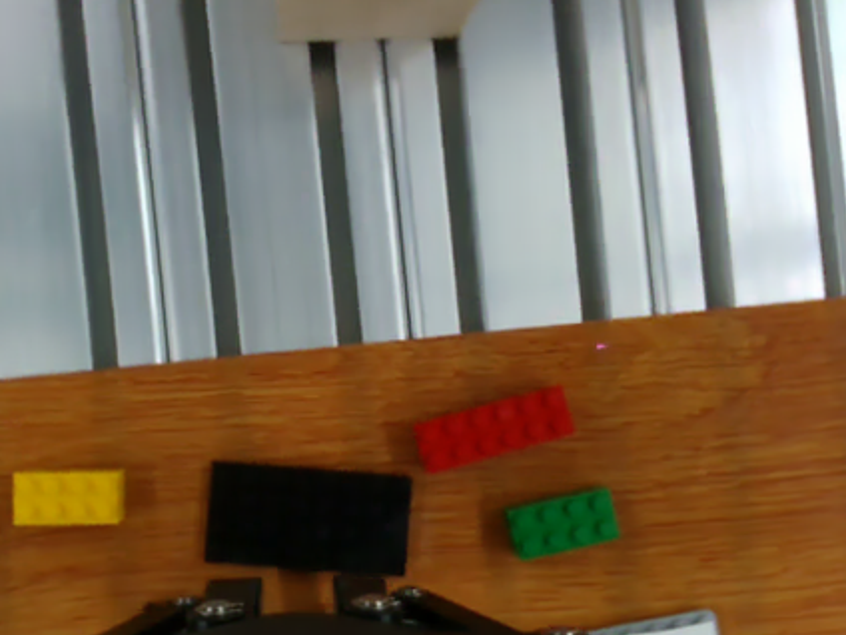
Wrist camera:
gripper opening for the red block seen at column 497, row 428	16 millimetres.
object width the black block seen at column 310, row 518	32 millimetres.
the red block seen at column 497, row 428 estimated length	48 millimetres.
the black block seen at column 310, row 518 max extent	64 millimetres.
